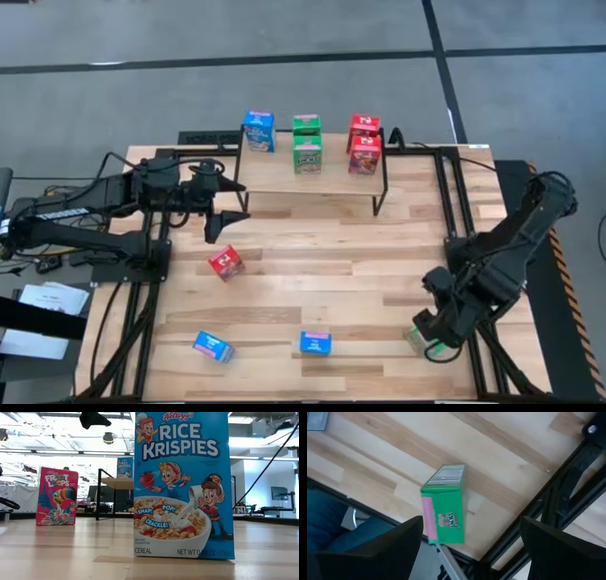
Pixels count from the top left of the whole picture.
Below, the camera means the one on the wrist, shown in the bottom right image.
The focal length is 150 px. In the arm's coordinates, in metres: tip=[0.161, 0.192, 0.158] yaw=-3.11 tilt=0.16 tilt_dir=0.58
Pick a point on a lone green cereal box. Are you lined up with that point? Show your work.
Lone green cereal box: pixel (445, 505)
Where the gripper would land: (477, 466)
Offset right in the picture ≈ -0.030 m
Offset up in the picture ≈ -0.013 m
Picture right, in the arm's axes = (cos(yaw), sin(yaw)) = (cos(-3.11), sin(-3.11)) = (-1.000, -0.032)
Picture up, in the arm's axes = (-sin(yaw), cos(yaw)) = (0.032, -1.000)
Move = offset right * picture right + offset up * picture up = -0.030 * (-1.000, -0.032) + (-0.013) * (0.032, -1.000) = (0.030, 0.014) m
Goal = tip + move = (0.161, 0.192) + (0.030, 0.014) = (0.191, 0.206) m
Distance to move = sqrt(0.030^2 + 0.014^2) = 0.033 m
Lined up (within 0.02 m)? 0.033 >= 0.02, so no
